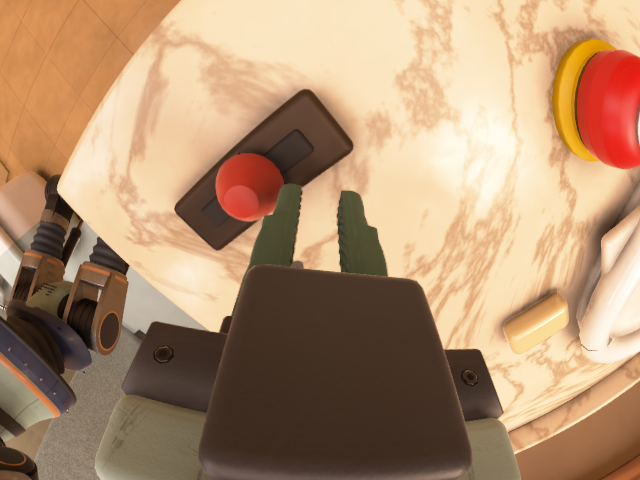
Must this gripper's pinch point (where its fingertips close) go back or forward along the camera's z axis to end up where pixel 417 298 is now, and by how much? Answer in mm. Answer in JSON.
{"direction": "back", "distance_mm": 120}

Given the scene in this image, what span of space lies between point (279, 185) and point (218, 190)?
3.6cm

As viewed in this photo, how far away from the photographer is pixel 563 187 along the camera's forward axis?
201mm

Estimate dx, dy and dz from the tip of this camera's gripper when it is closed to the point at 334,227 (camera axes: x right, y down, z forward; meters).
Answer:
(0.011, 0.012, 0.061)

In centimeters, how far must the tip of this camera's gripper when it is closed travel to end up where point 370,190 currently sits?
5.8

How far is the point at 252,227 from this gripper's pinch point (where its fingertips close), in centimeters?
8.2

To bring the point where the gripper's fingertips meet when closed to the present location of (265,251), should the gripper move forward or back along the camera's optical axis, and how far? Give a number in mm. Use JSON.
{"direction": "back", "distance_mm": 61}

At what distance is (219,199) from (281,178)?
1.53 inches

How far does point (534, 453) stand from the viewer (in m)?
0.70

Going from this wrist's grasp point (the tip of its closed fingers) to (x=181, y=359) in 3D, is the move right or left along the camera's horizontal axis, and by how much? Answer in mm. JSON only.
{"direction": "left", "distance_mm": 28}

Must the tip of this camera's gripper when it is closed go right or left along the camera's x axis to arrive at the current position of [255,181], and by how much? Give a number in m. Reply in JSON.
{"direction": "left", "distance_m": 0.035}

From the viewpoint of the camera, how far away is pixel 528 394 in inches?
15.94

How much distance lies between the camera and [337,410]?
30 mm

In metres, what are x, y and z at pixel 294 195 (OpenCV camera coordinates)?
(-0.013, -0.022, 0.150)

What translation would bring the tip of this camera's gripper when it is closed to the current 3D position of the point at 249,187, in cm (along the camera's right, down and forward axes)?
(-3.8, -0.7, -0.7)

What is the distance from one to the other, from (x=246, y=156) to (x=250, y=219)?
0.122 ft

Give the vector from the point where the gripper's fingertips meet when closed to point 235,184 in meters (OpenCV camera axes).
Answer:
(-0.046, -0.009, -0.008)

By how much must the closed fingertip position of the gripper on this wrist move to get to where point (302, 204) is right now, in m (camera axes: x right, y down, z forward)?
(-0.013, -0.004, 0.051)

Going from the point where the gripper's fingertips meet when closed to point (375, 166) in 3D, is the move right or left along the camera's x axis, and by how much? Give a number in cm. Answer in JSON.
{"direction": "right", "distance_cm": 3.8}

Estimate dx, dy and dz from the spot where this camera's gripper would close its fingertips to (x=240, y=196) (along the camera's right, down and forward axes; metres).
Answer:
(-0.043, -0.002, -0.006)
